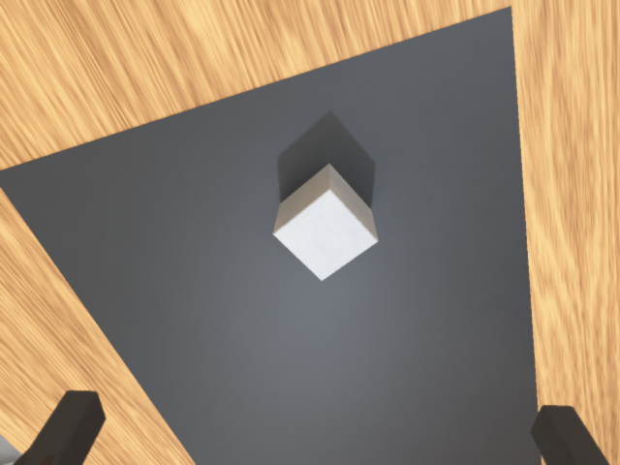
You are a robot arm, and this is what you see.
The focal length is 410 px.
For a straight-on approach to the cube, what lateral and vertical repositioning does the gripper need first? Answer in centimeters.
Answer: Right by 0.3 centimetres / up by 0.5 centimetres.
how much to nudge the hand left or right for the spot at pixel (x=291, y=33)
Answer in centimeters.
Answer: Left by 1.2 centimetres.
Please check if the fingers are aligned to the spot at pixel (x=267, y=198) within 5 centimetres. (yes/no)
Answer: Yes.
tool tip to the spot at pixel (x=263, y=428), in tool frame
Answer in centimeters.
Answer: Left by 3.6 centimetres / down by 17.1 centimetres / forward by 11.8 centimetres.
